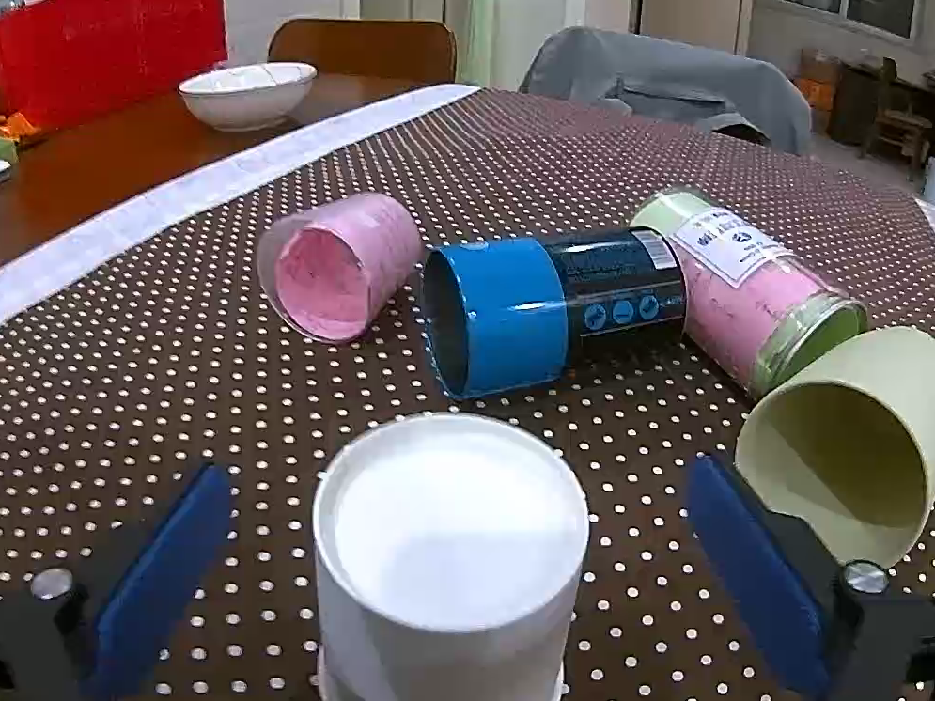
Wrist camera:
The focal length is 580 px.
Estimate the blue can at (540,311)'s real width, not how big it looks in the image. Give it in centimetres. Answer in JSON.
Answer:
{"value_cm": 6}
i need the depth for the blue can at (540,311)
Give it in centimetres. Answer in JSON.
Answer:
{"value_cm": 23}
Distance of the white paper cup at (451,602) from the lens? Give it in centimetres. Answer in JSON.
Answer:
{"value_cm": 9}
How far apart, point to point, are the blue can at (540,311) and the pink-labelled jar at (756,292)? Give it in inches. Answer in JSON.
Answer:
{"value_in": 4}
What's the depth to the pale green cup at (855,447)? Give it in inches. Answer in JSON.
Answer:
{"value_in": 8}
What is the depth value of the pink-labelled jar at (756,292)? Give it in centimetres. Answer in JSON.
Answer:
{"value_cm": 23}
